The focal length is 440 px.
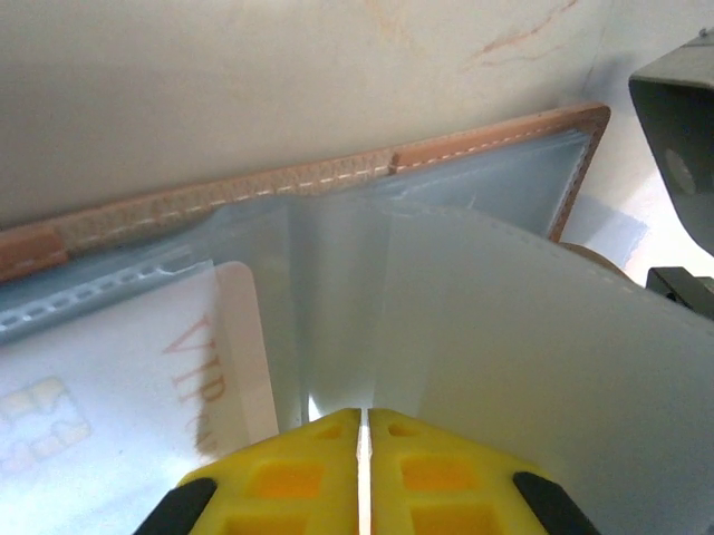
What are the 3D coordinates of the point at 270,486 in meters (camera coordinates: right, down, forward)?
(-0.013, 0.032, 0.064)

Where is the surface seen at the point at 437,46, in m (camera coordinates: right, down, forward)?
(0.012, -0.033, 0.065)

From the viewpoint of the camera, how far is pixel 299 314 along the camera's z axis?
0.251ft

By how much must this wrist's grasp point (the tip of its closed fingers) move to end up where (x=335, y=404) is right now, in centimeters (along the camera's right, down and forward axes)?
(-0.6, -0.5, 0.2)

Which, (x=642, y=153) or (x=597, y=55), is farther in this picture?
(x=642, y=153)

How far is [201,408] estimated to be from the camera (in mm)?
72

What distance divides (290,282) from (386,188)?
0.88 inches

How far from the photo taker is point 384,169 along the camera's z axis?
0.071 m

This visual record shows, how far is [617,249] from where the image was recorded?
0.541 ft

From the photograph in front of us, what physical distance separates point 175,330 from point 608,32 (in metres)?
0.099

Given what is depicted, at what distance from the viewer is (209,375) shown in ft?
0.228

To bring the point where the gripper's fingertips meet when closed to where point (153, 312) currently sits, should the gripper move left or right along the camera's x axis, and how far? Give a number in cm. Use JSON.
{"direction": "left", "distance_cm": 2.9}

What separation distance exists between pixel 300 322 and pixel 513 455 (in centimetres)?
4.1

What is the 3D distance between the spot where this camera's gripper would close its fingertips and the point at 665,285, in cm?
9.3

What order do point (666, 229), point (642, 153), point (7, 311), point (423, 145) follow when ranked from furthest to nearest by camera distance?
point (666, 229) > point (642, 153) > point (423, 145) > point (7, 311)

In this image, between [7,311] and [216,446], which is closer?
[7,311]

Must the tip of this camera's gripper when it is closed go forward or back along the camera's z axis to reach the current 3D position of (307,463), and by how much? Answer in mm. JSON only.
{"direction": "back", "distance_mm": 24}

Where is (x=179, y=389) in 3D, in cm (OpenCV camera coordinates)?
(-2.7, 1.9, 6.7)

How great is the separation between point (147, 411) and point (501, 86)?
0.261 feet

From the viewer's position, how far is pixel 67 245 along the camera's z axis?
0.049 meters

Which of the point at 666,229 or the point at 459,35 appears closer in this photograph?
the point at 459,35

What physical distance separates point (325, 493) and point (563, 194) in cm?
9.4

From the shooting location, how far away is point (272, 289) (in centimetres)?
7.0

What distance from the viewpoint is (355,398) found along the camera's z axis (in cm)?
9.7

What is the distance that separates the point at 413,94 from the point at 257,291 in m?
0.039

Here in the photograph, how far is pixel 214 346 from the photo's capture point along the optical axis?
0.221 feet

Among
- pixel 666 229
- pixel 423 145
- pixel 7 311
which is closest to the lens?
pixel 7 311
